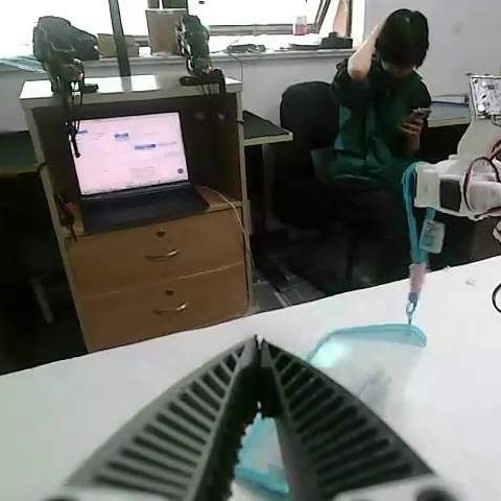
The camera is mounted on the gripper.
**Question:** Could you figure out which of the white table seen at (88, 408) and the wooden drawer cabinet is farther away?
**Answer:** wooden drawer cabinet

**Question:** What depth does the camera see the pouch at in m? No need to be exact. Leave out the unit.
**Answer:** 0.59

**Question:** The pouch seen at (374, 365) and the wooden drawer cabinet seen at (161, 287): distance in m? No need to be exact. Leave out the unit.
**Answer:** 1.08

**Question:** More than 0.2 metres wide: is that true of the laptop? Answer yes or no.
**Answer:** Yes

